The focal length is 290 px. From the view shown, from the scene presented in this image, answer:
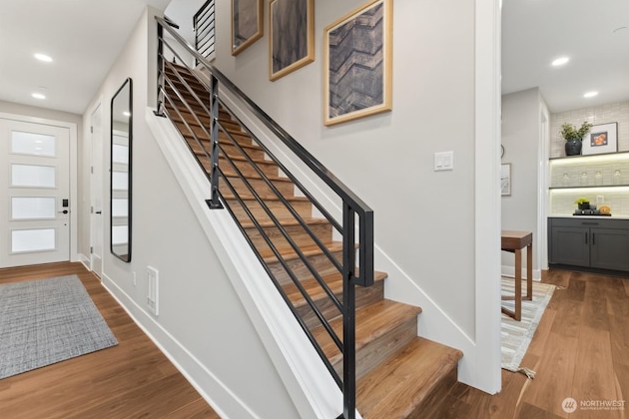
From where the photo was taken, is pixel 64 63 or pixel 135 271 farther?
pixel 64 63

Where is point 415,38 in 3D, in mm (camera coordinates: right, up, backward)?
(612, 1032, -1738)

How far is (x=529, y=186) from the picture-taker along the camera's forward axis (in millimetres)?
3907

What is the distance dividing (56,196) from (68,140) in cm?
98

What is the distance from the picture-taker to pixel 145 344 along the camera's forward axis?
207 centimetres

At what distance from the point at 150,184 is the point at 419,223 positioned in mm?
1955

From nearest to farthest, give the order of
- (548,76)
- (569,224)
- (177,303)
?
(177,303)
(548,76)
(569,224)

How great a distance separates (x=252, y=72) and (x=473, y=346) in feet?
10.00

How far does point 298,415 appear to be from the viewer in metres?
1.00

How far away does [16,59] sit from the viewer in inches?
125

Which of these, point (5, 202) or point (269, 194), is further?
point (5, 202)

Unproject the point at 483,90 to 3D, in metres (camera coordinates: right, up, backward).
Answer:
(0.86, 0.61, -1.46)

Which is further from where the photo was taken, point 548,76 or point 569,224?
point 569,224

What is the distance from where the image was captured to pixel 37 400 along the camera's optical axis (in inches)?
58.3

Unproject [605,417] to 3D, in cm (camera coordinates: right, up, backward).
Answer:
(133, -95, -131)

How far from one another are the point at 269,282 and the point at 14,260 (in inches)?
217

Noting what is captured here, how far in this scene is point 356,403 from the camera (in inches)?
43.9

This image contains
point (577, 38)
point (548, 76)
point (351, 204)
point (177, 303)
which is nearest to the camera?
point (351, 204)

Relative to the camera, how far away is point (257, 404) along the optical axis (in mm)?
1196

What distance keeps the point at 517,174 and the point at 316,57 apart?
11.0 ft

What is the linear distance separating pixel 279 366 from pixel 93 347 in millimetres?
1749

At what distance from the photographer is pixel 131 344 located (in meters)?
2.07

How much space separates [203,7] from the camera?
4.63 metres
